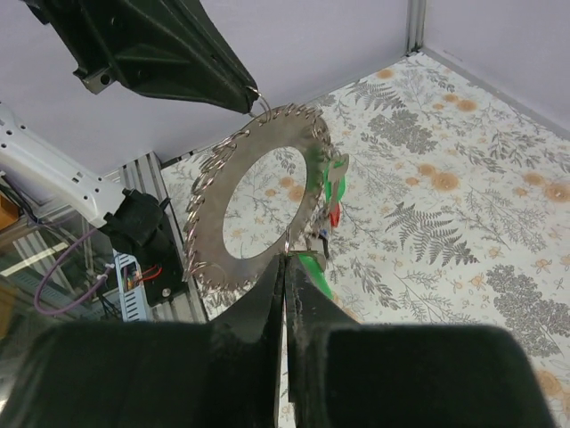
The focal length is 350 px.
Pixel x=468, y=53 is how far from the camera in millimetres?
783 mm
Which is nearer to us in this shot, pixel x=118, y=63 or pixel x=397, y=256?
Pixel x=118, y=63
So how far is pixel x=118, y=63 from pixel x=468, y=53 in millimetres?
828 mm
Note to self: check how much farther pixel x=428, y=152 is from the camera than pixel x=448, y=313. Answer in millimetres.
183 mm
Estimate the distance that separates pixel x=549, y=298 and pixel x=428, y=152. Answer in millimetres.
317 mm
Camera distance of pixel x=270, y=143 in millimetres?
216 mm
